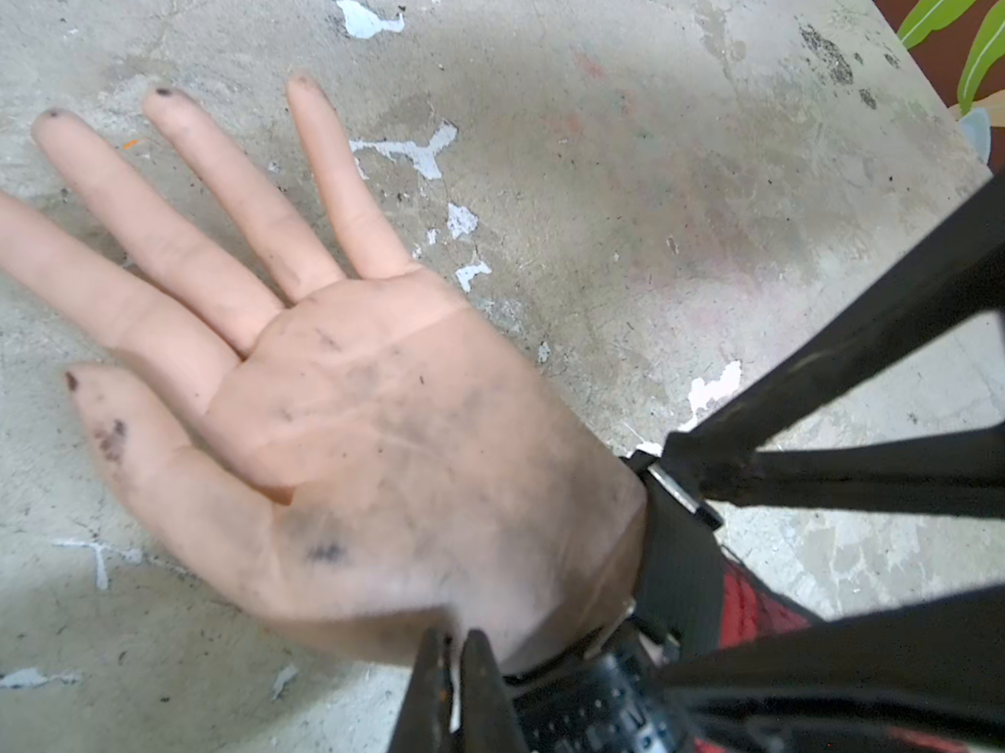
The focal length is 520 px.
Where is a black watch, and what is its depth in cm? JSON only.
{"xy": [610, 738], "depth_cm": 9.3}
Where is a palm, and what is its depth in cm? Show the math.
Position in the image: (416, 497)
Endpoints: (137, 517), (436, 276)
Apparent size = √((436 − 137)² + (517 − 276)²) = 384 px
Real size ≈ 8.4 cm
Distance from the camera = focal length × real size ÷ apparent size = 520 × 8.4 ÷ 384 = 11.4 cm
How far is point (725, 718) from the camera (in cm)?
7.9
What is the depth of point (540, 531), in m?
0.11
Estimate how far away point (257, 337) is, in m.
0.13
